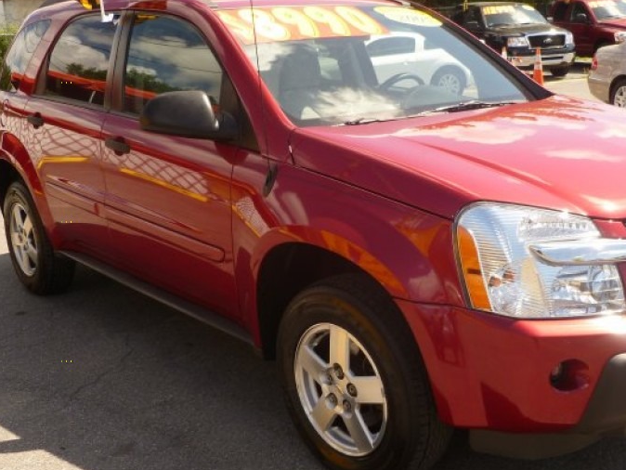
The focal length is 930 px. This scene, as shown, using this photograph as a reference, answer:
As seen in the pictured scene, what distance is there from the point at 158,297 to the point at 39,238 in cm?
165

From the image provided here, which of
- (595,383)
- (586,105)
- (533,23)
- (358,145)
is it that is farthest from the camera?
(533,23)

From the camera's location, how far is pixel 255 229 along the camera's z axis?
366cm

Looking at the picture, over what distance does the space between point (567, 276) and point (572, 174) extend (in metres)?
0.43

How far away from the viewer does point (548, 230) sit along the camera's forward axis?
2889 mm

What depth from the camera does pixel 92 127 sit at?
4.82 metres

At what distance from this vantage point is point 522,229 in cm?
289

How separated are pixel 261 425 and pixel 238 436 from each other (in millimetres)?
128

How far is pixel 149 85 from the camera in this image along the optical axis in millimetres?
4483

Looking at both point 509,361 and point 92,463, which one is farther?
point 92,463

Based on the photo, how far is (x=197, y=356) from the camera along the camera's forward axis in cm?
492

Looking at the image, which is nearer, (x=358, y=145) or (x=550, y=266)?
(x=550, y=266)

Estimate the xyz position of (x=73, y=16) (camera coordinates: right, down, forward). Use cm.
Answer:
(-134, -123, 535)

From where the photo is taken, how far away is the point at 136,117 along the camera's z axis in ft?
14.8

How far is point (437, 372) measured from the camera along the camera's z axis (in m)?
2.99

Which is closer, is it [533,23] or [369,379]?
[369,379]

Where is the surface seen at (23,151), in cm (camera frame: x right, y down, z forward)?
(-174, -50, 571)

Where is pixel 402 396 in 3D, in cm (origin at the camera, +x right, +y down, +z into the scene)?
(30, 54, 310)

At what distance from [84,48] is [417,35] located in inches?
71.6

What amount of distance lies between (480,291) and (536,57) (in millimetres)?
16158

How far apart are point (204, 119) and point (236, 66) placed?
0.33 meters

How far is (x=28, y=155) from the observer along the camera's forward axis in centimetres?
565

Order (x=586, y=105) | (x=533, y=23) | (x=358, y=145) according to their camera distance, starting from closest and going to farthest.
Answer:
(x=358, y=145)
(x=586, y=105)
(x=533, y=23)
